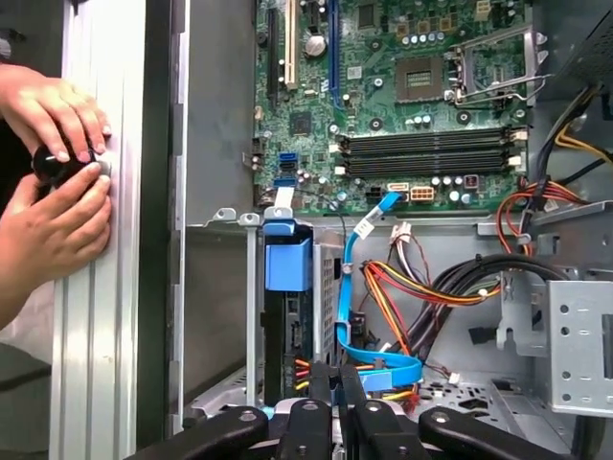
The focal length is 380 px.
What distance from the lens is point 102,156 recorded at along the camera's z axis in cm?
45.0

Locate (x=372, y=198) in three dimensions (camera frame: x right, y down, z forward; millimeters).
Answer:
(60, -33, 344)

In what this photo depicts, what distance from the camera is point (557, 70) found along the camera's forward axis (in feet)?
0.89

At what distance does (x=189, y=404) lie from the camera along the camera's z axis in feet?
0.75

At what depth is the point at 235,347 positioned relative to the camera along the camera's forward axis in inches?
13.11

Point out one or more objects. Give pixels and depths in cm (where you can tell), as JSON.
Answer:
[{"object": "flat blue cable", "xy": [347, 288]}, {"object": "small black knob", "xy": [56, 161], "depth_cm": 41.0}]

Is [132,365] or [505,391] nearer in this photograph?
[505,391]

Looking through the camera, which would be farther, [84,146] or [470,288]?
[84,146]

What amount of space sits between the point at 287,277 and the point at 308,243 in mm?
24

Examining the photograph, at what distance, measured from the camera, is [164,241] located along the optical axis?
220 millimetres

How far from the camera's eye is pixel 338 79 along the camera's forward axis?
357mm

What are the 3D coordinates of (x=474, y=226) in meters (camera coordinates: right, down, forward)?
(0.147, -0.007, 0.330)

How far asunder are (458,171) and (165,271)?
24.6 centimetres

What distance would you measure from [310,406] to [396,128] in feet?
0.93

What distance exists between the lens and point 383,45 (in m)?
0.35

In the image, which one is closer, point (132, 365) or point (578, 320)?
point (578, 320)

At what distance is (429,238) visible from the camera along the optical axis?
33.9 cm

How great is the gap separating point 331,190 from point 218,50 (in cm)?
15.6
